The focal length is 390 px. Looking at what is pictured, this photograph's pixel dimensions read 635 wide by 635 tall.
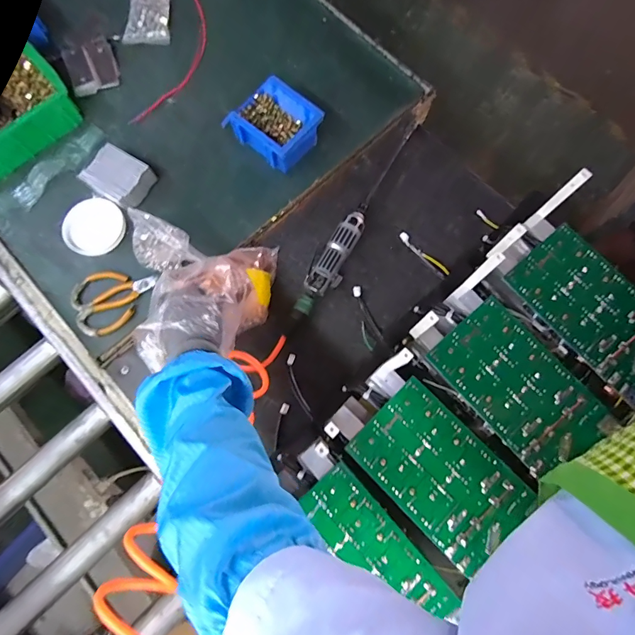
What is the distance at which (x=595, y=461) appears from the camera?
0.261 m

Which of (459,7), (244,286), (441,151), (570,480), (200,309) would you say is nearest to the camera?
(570,480)

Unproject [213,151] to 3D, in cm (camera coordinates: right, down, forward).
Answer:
(-19.1, -30.5, 72.3)

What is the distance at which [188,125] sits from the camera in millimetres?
738

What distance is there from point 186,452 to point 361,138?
2.040 ft

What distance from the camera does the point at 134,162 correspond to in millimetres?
659

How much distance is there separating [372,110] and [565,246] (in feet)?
1.383

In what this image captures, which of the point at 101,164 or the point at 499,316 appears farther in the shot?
the point at 101,164

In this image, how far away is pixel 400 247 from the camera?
669 mm

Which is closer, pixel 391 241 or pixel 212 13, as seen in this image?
pixel 391 241

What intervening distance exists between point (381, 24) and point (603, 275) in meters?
1.680

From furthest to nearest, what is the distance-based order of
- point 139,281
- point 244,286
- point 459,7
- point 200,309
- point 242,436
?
point 459,7 → point 139,281 → point 244,286 → point 200,309 → point 242,436

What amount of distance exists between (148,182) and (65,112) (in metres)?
0.197

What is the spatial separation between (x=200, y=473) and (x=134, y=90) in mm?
750

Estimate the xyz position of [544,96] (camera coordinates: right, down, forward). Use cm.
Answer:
(95.4, -92.7, 165.0)

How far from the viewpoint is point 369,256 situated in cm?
66.2

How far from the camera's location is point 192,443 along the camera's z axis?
0.334 m

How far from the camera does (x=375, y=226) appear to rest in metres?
0.674

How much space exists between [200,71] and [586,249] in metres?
0.737

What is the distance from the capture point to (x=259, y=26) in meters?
0.773

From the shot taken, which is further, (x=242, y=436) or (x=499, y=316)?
(x=499, y=316)

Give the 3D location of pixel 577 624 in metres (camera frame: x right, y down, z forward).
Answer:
(0.109, 0.128, 0.164)

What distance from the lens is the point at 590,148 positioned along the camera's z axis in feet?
5.147
